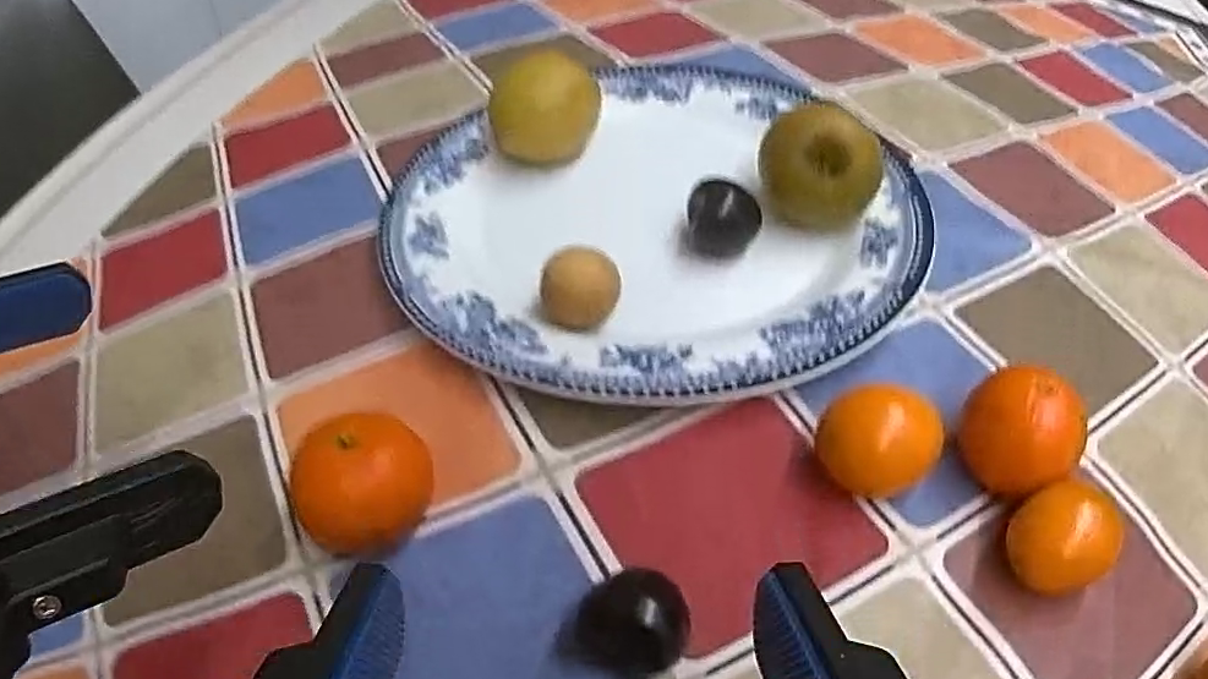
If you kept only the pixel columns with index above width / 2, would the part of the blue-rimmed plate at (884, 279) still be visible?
Yes
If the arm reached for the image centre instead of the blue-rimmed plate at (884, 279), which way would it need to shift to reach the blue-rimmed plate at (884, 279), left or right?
Right
